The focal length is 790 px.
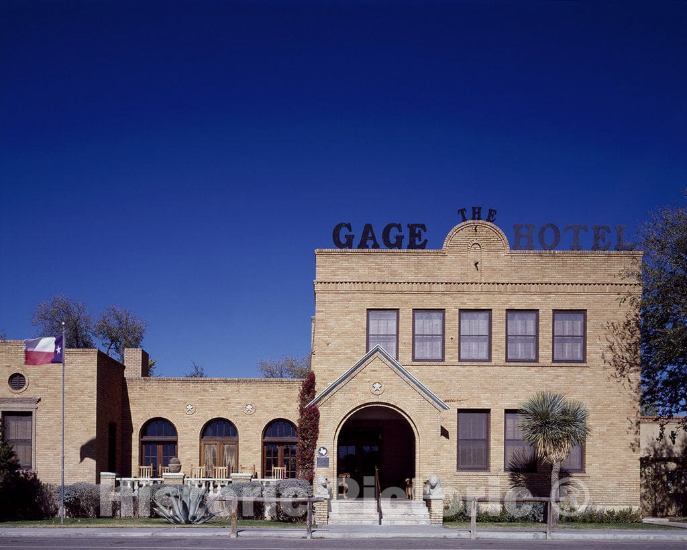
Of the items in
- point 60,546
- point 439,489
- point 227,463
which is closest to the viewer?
point 60,546

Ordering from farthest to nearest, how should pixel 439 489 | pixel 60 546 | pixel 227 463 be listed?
pixel 227 463 → pixel 439 489 → pixel 60 546

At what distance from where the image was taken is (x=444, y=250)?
2923cm

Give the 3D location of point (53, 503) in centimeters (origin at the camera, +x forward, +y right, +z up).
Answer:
(2703, -992, -781)

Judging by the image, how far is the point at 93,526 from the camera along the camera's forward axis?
2352 cm

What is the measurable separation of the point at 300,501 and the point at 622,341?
13.3 m

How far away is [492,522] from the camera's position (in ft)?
85.9

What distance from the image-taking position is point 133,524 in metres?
24.0

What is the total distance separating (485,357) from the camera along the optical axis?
28875 millimetres

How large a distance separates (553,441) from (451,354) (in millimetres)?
5028

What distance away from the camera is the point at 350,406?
2606 cm

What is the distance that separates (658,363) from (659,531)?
725 centimetres

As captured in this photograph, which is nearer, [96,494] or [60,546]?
[60,546]

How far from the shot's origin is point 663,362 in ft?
96.7

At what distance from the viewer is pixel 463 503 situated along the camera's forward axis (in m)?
27.1

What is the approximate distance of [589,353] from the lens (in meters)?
28.7

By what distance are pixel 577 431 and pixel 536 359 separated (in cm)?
392

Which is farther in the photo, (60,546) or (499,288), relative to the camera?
(499,288)

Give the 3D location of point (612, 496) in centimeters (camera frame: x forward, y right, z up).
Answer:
(2797, 953, -784)

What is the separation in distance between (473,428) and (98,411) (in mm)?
13604

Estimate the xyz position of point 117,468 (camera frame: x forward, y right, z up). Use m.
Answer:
(30.95, -8.86, -7.58)

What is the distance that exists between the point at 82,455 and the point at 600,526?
1773 centimetres

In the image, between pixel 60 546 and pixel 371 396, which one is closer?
pixel 60 546
